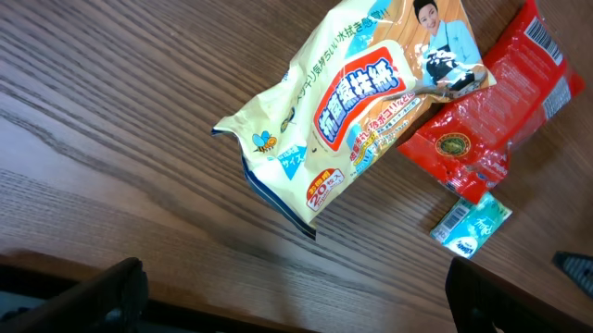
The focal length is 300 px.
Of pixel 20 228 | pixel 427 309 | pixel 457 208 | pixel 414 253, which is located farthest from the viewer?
pixel 427 309

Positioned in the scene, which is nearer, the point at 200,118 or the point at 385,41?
the point at 385,41

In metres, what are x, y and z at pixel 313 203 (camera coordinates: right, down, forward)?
(0.013, 0.028, 0.240)

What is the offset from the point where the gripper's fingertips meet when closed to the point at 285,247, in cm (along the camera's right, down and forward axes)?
(-1.1, 4.7, 20.8)

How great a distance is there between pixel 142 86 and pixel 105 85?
24 millimetres

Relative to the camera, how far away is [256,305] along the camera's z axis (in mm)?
325

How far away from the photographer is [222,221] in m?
0.274

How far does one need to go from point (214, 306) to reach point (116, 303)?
258mm

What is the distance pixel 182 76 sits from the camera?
21.8 centimetres

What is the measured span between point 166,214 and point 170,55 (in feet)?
0.429

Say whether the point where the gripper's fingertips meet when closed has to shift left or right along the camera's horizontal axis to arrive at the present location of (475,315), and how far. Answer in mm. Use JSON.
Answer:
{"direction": "right", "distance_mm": 50}

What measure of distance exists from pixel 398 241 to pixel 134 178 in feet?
0.900

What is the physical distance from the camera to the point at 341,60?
8.33 inches

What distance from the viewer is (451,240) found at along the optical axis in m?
0.321

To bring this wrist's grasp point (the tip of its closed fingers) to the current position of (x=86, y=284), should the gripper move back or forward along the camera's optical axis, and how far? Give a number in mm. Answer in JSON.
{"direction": "back", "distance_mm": 22}

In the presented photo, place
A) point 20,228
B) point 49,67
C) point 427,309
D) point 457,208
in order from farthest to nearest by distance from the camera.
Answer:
point 427,309
point 457,208
point 20,228
point 49,67

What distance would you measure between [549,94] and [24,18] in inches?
15.50

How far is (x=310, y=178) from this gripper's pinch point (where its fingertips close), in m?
0.132

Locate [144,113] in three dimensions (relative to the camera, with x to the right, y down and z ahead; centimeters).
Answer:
(-11.4, -4.0, 22.2)

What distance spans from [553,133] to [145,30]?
413 millimetres

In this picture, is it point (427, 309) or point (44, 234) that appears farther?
point (427, 309)

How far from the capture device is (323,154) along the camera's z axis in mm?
226

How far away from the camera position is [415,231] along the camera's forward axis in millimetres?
339

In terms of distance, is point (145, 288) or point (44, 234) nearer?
point (145, 288)

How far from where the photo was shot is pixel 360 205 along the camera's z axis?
0.305m

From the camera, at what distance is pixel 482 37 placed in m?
0.263

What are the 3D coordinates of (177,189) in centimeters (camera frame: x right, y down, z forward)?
(-10.0, 1.8, 25.1)
